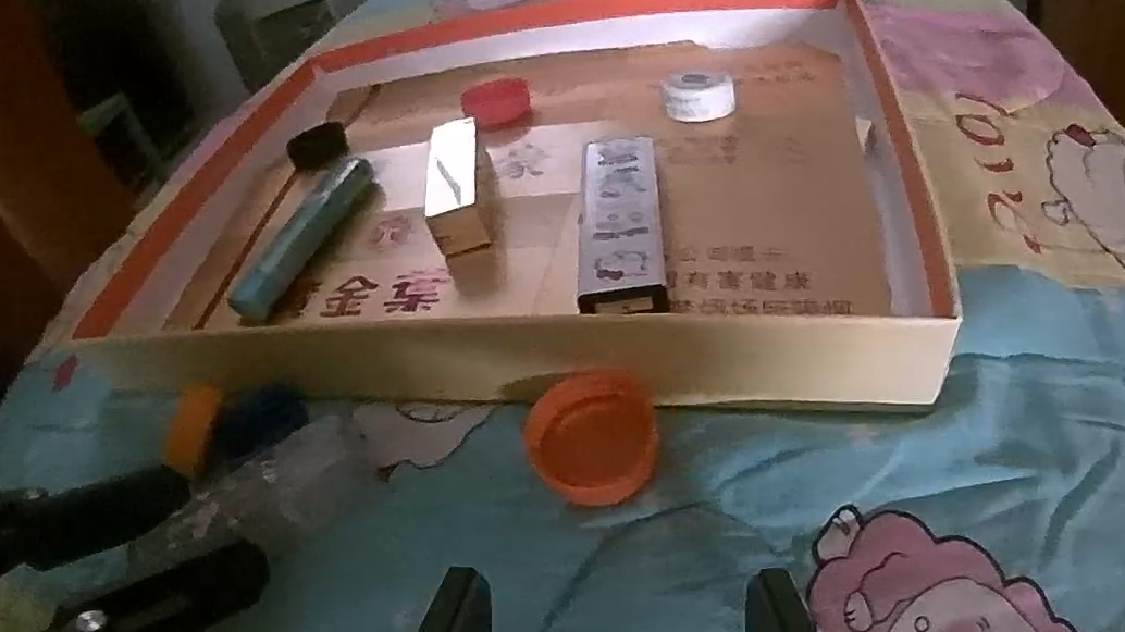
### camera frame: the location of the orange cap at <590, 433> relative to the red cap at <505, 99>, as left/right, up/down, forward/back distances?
Right: 42 millimetres, down: 136 millimetres, back: 103 millimetres.

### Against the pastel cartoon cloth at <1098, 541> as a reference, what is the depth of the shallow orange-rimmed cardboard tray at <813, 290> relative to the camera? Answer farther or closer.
Farther.

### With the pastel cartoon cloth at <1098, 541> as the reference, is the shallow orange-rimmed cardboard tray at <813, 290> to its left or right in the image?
Left.

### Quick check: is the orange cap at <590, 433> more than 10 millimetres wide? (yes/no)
Yes.

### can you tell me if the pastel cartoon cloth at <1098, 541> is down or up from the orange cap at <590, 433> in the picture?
Down.

